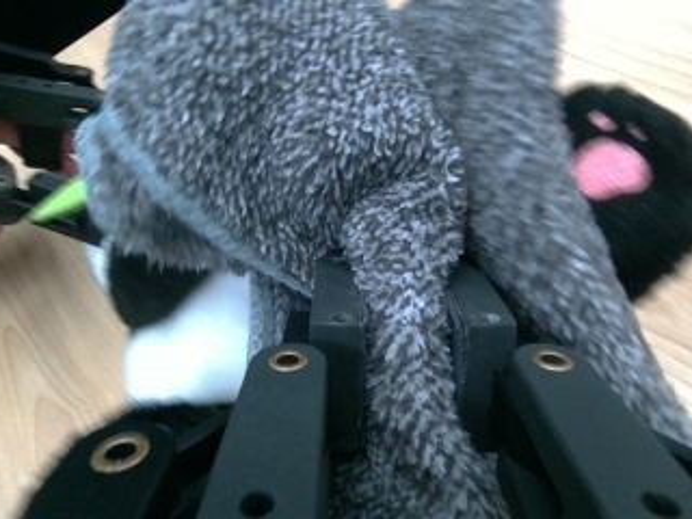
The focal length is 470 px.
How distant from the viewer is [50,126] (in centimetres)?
22.9

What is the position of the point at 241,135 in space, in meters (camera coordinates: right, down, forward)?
(-0.020, -0.023, 0.089)

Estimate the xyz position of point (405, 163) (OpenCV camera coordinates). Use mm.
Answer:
(11, -18, 90)

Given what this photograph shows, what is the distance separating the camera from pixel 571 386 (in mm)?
65

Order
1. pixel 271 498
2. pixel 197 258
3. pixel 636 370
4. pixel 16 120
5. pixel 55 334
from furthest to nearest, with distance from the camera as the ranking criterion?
pixel 55 334 > pixel 16 120 > pixel 197 258 > pixel 636 370 > pixel 271 498

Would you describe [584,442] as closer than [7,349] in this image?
Yes

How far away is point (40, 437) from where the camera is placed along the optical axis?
0.743ft

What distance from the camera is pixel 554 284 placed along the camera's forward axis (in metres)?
0.08

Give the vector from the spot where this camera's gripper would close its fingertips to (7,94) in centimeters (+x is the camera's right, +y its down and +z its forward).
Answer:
(-16.5, -8.2, 10.3)

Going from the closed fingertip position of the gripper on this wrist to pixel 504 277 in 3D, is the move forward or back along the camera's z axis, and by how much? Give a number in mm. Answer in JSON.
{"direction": "back", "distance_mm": 24}

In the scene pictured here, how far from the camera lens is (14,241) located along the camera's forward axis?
0.31 metres

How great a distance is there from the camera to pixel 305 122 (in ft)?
0.29

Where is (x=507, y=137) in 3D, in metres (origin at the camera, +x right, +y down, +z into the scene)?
(0.032, -0.024, 0.093)

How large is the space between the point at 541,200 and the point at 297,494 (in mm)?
69

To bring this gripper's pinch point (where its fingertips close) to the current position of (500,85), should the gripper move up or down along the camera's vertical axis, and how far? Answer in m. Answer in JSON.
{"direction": "up", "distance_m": 0.042}

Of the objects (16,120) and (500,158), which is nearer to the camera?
(500,158)

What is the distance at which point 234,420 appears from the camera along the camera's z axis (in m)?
0.06

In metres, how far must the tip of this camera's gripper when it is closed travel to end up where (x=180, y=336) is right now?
0.06

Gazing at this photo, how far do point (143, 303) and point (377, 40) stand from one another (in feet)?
0.30

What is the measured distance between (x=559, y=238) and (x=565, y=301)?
1.2cm

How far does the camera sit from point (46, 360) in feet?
0.82

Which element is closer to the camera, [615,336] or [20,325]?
[615,336]

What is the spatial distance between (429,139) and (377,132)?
10mm

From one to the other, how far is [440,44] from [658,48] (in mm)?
222

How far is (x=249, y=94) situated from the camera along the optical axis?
0.289ft

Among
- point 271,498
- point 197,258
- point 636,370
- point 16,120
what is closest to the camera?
point 271,498
